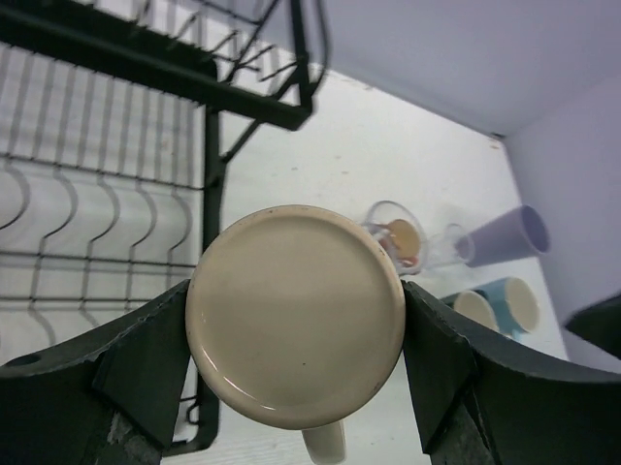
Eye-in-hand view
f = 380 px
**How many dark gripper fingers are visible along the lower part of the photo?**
Two

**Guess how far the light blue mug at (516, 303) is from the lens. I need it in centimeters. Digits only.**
53.9

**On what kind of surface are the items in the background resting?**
A white countertop

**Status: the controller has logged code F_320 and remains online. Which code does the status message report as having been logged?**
F_320

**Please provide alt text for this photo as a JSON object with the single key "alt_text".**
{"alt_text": "A dark gripper holds a round beige object above a white surface, with a black wire rack on the left and several cups on the right."}

